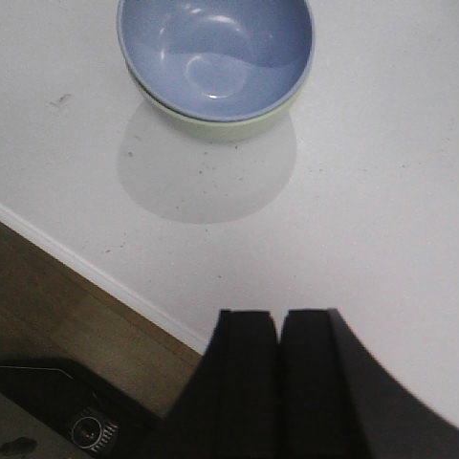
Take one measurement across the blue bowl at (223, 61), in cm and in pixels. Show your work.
Real span ≈ 12.5 cm
Edges: (126, 61), (310, 61)
Span in the image = 310 - 126 = 184 px
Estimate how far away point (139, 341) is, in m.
1.01
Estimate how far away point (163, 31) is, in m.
0.36
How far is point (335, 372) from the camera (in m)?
0.09
